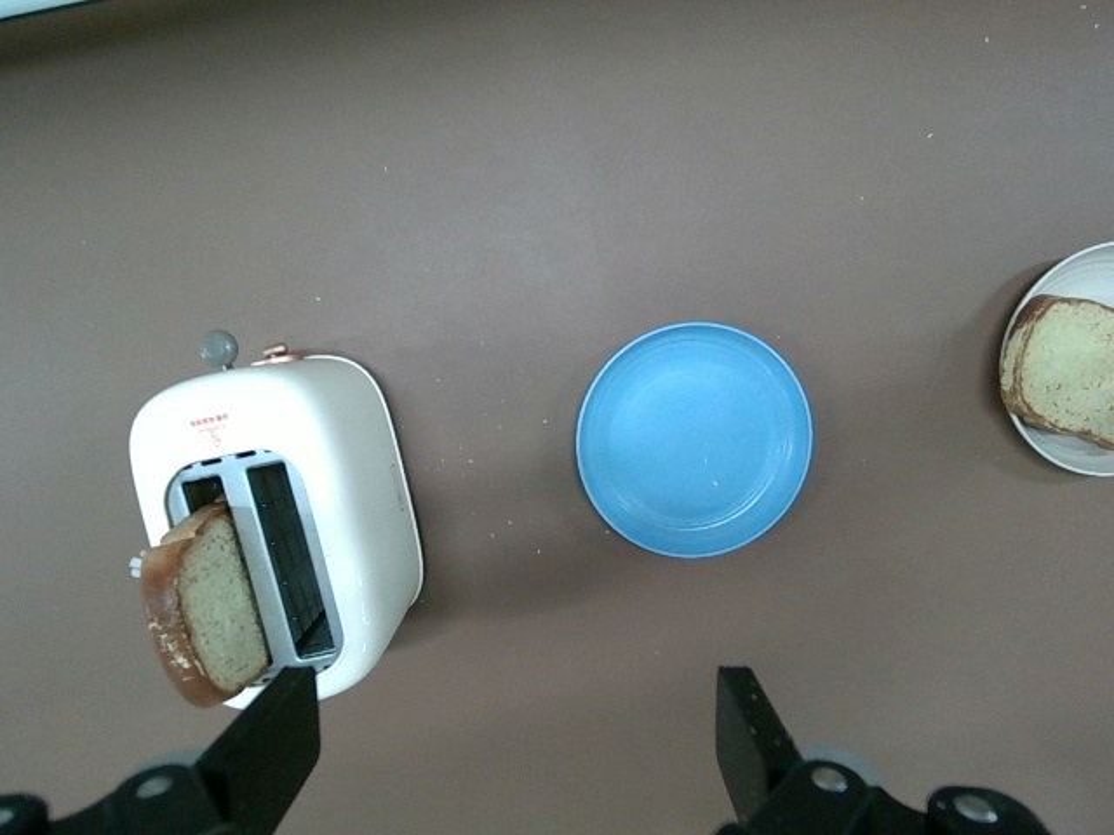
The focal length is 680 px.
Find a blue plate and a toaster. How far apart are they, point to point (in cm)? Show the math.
Blue plate: at (697, 437), depth ≈ 58.0 cm
Toaster: at (350, 472), depth ≈ 43.9 cm
Difference across the image ≈ 25.4 cm
Depth difference = 58.0 - 43.9 = 14.1 cm
Total distance = √(difference across the image² + depth difference²) = √(25.4² + 14.1²) = 29.1 cm
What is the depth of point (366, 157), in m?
0.549
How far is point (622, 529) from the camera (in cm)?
57.4
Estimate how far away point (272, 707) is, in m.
0.129
